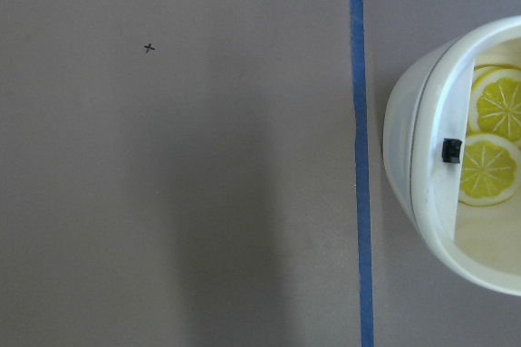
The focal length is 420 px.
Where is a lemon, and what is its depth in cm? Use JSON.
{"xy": [494, 163], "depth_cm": 31.9}
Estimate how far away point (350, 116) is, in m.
0.334
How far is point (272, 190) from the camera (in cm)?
34.4
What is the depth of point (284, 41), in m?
0.332
